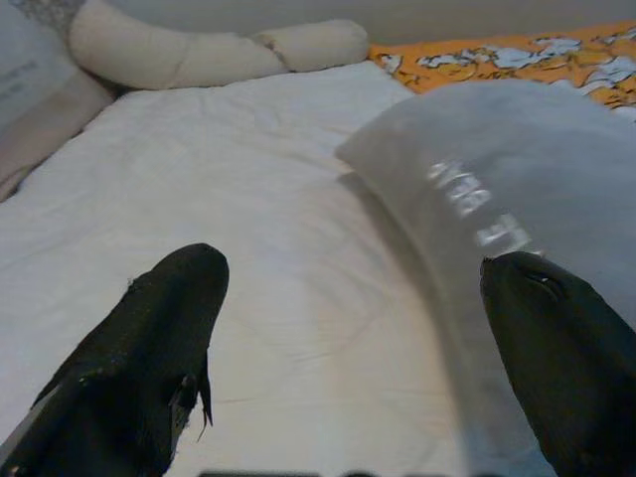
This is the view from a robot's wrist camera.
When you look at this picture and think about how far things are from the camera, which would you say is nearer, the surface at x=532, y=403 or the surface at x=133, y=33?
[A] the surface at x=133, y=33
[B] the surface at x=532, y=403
[B] the surface at x=532, y=403
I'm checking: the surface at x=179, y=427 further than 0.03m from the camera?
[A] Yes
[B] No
[A] Yes
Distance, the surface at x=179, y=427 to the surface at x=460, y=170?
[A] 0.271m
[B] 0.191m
[A] 0.271m
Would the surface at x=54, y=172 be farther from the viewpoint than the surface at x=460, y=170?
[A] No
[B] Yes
[B] Yes
